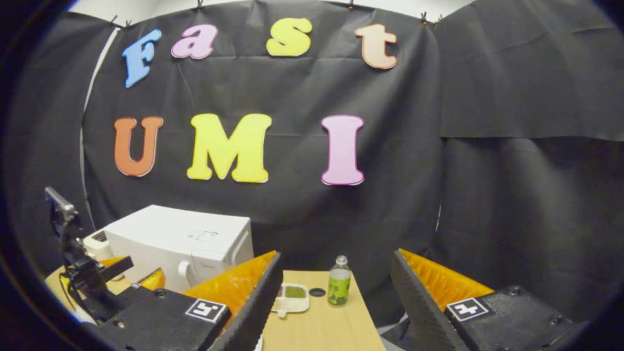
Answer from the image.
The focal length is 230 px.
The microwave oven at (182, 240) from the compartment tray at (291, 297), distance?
roughly 37.2 centimetres

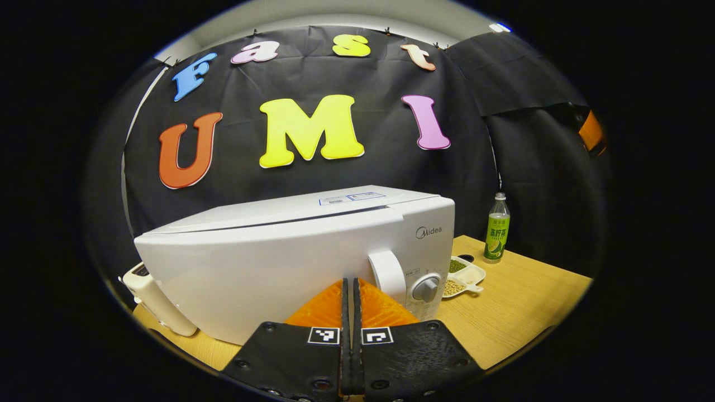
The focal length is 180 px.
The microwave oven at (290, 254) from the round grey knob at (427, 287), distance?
roughly 14.6 centimetres

